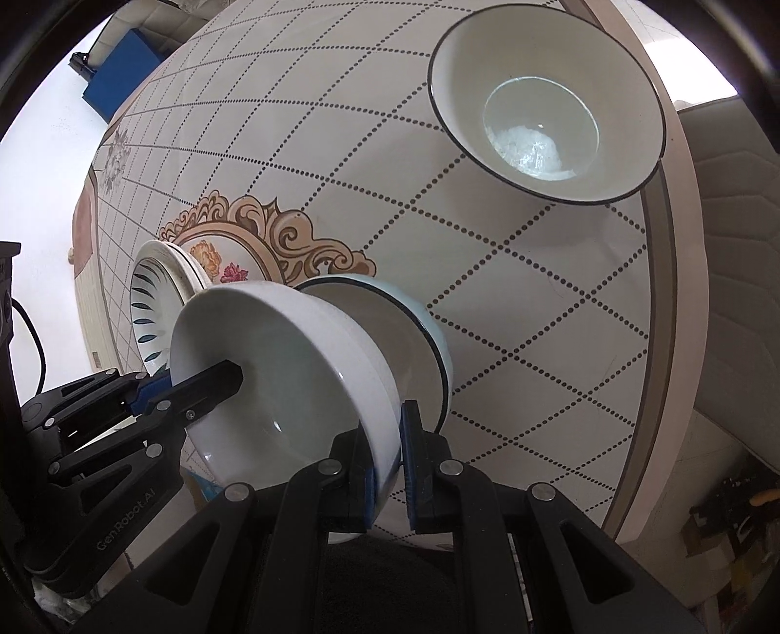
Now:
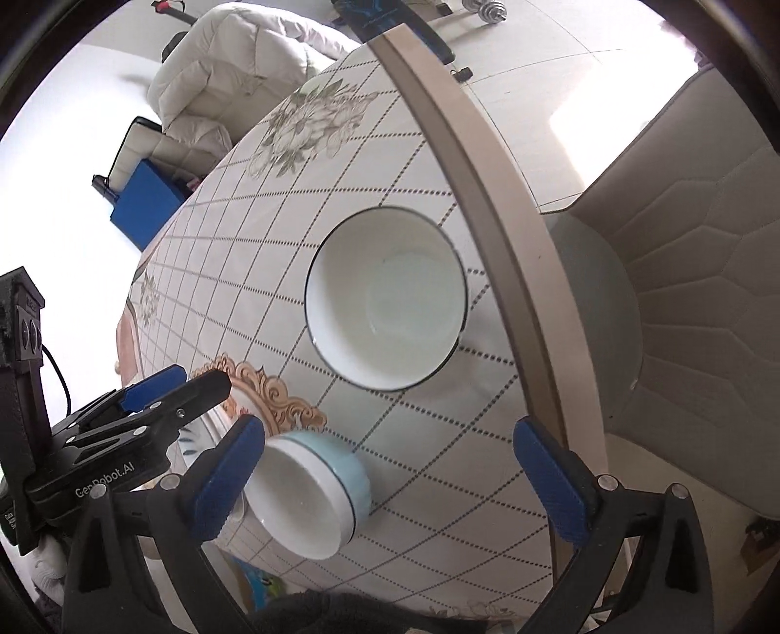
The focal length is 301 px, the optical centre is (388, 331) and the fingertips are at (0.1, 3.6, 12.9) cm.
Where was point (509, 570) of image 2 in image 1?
[581, 489]
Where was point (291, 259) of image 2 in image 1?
[354, 63]
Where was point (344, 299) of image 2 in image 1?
[463, 98]
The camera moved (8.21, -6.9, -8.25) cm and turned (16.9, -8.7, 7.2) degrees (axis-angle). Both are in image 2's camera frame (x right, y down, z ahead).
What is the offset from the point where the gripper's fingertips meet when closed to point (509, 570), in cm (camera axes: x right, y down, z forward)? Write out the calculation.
In image 1: (581, 489)
Lens distortion: too large to triangulate
Estimated depth ~ 20.1 cm
Right of the camera ~ 11.5 cm
Down from the camera ~ 22.7 cm
From the fingertips = (right, down, depth) - fingertips = (11.5, 22.7, 20.1) - (0.1, 3.6, 12.9) = (11.4, 19.1, 7.2) cm
Between the fingers? no
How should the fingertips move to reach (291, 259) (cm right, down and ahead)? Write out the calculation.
In image 1: (354, 63)
Lens distortion: too large to triangulate
Estimated depth ~ 29.6 cm
Right of the camera ~ -10.1 cm
Down from the camera ~ -7.5 cm
From the fingertips = (right, down, depth) - fingertips = (-10.1, -7.5, 29.6) - (0.1, 3.6, 12.9) = (-10.2, -11.1, 16.7) cm
Between the fingers? no
